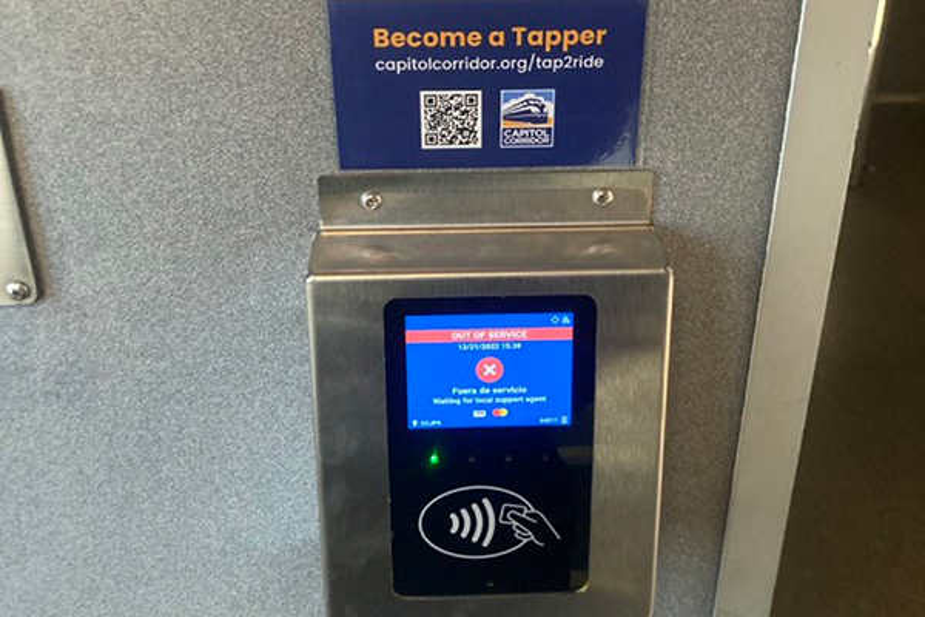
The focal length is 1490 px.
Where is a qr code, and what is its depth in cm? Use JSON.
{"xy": [450, 119], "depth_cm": 65.2}
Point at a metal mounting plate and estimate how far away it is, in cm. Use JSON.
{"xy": [484, 201], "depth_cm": 66.8}
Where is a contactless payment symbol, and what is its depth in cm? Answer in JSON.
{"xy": [483, 523], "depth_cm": 67.3}
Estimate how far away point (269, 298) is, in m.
0.683
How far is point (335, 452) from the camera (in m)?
0.654
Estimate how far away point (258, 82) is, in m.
0.648
